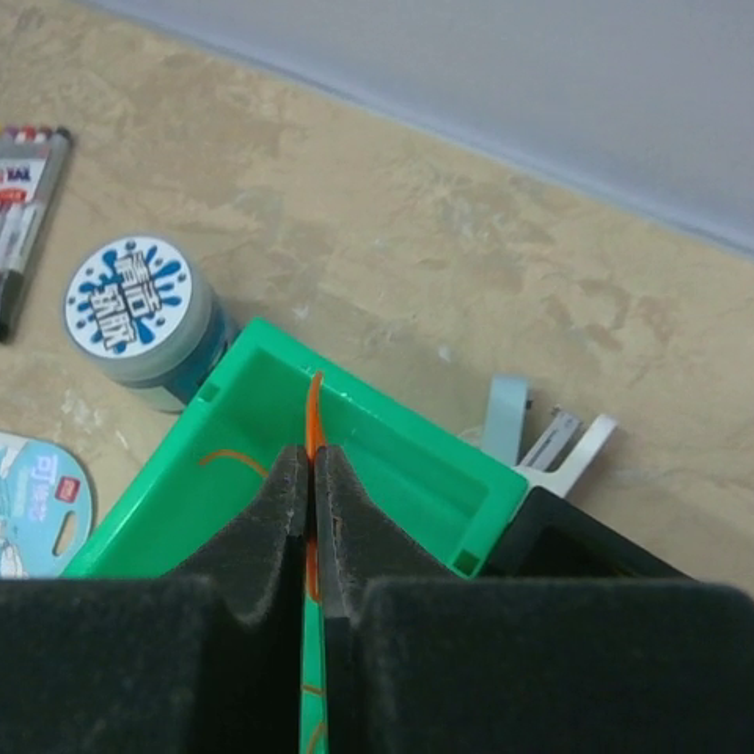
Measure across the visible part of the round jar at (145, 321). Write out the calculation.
Real size ≈ 5.7 cm
Edge pixels: (103, 369), (193, 267)
Apparent size = √((193 - 103)² + (369 - 267)²) = 136 px
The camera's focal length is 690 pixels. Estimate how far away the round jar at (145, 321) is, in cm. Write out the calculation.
Distance from the camera = focal length × real size / apparent size = 690 × 5.7 / 136 = 28.9 cm
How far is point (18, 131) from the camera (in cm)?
42.3
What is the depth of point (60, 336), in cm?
37.4
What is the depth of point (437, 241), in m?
0.352
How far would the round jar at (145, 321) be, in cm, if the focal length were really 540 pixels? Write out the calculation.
Distance from the camera = focal length × real size / apparent size = 540 × 5.7 / 136 = 22.6 cm
